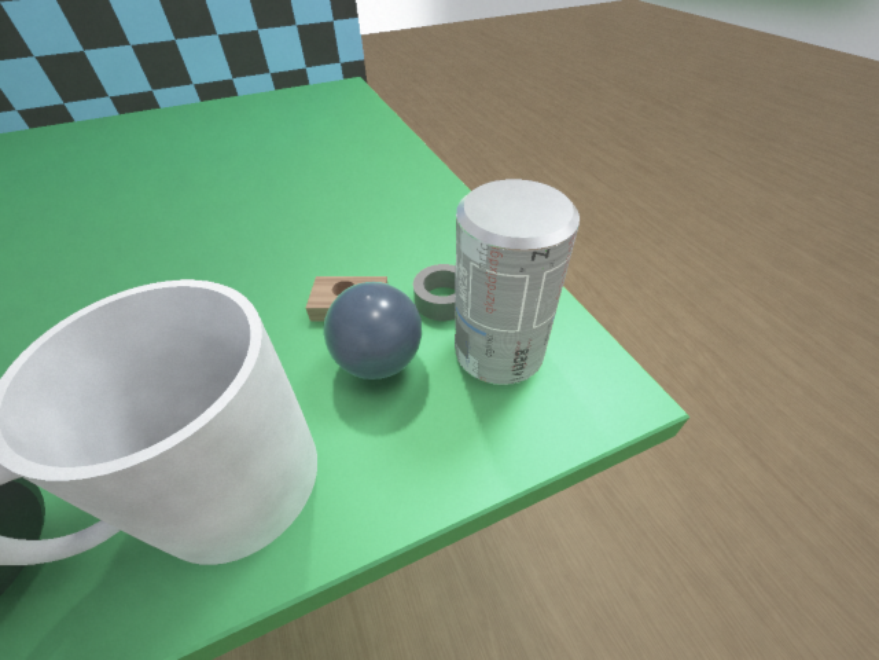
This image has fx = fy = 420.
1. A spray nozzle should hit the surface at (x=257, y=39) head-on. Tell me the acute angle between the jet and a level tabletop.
0 degrees.
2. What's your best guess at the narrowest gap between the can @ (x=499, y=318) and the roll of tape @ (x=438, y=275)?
13mm.
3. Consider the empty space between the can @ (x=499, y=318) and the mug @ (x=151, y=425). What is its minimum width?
108mm.
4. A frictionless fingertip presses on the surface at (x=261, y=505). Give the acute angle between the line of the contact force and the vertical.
88 degrees.
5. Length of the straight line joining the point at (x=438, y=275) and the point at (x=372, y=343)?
120mm.
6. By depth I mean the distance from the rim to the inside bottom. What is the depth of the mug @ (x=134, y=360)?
110mm.
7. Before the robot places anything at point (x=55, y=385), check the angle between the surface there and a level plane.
90 degrees.
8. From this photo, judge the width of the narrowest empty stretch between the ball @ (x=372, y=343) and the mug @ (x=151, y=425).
35mm.
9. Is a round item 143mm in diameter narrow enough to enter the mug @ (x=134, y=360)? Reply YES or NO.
NO.
